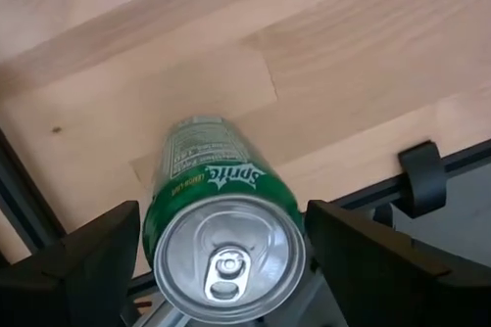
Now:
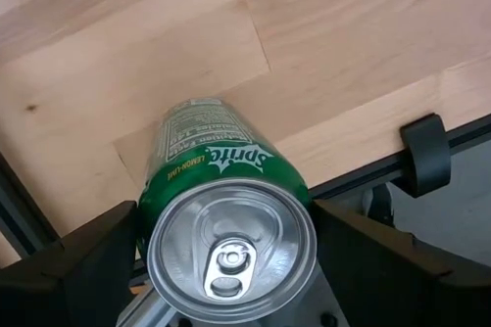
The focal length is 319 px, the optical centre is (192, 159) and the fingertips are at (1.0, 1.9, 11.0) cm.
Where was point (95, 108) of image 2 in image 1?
[115, 130]
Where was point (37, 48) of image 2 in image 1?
[65, 76]
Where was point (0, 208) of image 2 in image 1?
[25, 221]
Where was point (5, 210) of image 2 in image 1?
[29, 223]
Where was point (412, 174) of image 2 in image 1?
[409, 196]
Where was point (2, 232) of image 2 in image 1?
[25, 243]
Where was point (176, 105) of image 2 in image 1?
[180, 121]
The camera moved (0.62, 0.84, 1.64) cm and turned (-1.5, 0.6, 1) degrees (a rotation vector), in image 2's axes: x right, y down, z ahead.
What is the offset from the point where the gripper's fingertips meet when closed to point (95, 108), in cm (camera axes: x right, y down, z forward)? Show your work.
Match in image 1: (115, 130)
Lens distortion: small
Without the rotation = (115, 130) rotated by (1.5, -0.6, -1) degrees = (111, 123)
Shift in x = 111 − 95 = 16 px
Pixels from centre = 111 − 192 = -81 px
Depth = (focal length × move right − pixels from centre × move ahead) / shift = (319 × 0.62 − (-81) × 1.64) / 16 = (197.78 − (-132.84)) / 16 = 330.62 / 16 = 20.7 cm
Right of the camera = (x − centre x) × depth / focal length = (95 − 192) × 20.7 / 319 = -6.3 cm
Down from the camera = (y − centre y) × depth / focal length = (108 − 159) × 20.7 / 319 = -3.3 cm
Offset = (right, down, depth) − fingertips = (-6.3, -3.3, 20.7) − (1.0, 1.9, 11.0) = (-7.3, -5.2, 9.7) cm
Between the fingers? no
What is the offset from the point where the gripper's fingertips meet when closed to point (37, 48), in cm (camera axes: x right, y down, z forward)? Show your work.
Match in image 1: (65, 76)
Lens distortion: small
Without the rotation = (65, 76) rotated by (1.5, -0.6, -1) degrees = (59, 69)
Shift in x = 59 − 37 = 22 px
Pixels from centre = 59 − 192 = -133 px
Depth = (focal length × move right − pixels from centre × move ahead) / shift = (319 × 0.62 − (-133) × 1.64) / 22 = (197.78 − (-218.12)) / 22 = 415.9 / 22 = 18.9 cm
Right of the camera ≈ -9.3 cm
Down from the camera ≈ -6.7 cm
Offset = (right, down, depth) − fingertips = (-9.3, -6.7, 18.9) − (1.0, 1.9, 11.0) = (-10.3, -8.6, 7.9) cm
Between the fingers? no
